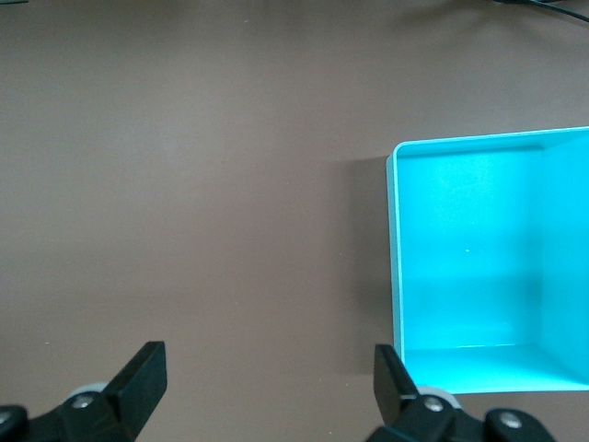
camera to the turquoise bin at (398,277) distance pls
44.0 cm, roughly.

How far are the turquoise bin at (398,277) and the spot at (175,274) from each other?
It comes to 33.9 cm.

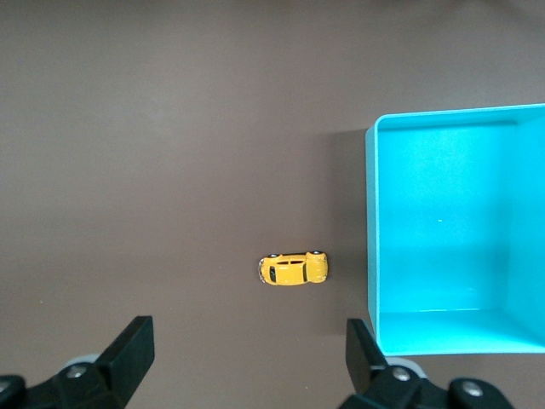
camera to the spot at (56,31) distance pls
50.2 cm, roughly.

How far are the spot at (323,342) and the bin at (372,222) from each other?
It comes to 24.0 cm.

